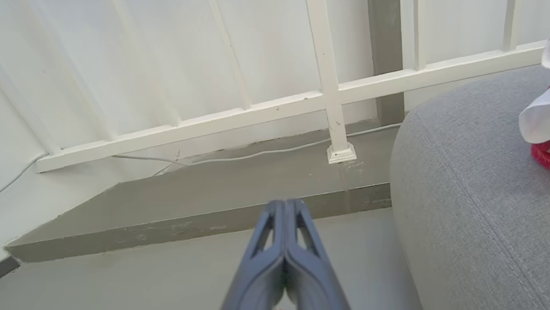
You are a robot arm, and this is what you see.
[request] Find which of the surface at (144,18) and the surface at (153,286) lies farther from the camera. Format: JSON
[reply] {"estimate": "surface at (144,18)"}
[request] Find which of the surface at (326,228) and the surface at (456,52) lies farther from the camera. Format: JSON
[reply] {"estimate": "surface at (456,52)"}
[request] Find which of the surface at (423,228) and the surface at (106,210) lies farther from the camera. Format: JSON
[reply] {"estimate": "surface at (106,210)"}
[request] From the camera's point of view, is the surface at (162,263) more than 50 centimeters away? Format: JSON
[reply] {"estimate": true}
